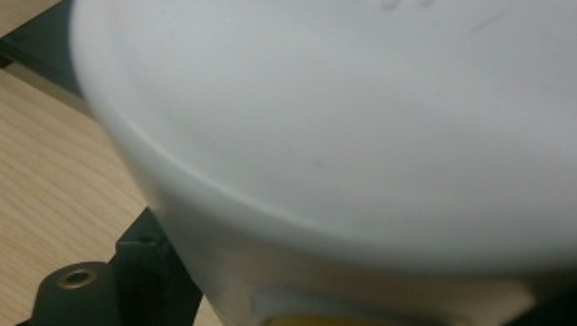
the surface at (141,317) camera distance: 0.075 m.
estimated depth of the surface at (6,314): 0.155 m.
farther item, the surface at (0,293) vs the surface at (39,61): The surface at (39,61).
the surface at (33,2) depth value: 0.266 m.
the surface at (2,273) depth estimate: 0.165 m.
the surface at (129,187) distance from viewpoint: 0.186 m.
